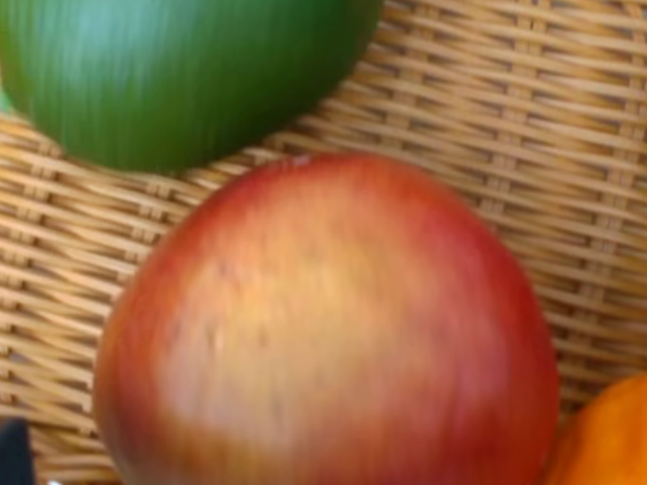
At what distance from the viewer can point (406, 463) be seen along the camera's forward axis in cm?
12.5

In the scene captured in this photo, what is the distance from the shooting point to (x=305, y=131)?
0.214 m

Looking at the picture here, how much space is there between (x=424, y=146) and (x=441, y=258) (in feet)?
0.277

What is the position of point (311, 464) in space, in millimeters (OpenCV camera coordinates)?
(-2, 32, 124)

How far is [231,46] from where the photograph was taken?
156 mm

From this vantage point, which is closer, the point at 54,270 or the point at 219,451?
the point at 219,451

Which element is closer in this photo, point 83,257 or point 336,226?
point 336,226

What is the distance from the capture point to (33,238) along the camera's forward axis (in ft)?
0.701

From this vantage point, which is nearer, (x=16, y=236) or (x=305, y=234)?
(x=305, y=234)

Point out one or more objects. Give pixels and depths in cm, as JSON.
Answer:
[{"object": "avocado", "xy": [173, 14], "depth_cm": 15.1}]

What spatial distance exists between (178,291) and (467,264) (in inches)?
1.79

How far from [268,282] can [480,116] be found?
0.337 feet

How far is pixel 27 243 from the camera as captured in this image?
0.701 feet

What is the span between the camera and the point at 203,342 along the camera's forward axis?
127 mm

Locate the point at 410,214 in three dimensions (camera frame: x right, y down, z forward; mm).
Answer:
(14, -4, 136)

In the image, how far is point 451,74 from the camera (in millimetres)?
212

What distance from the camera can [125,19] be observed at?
0.151 m

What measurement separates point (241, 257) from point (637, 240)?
4.67 inches
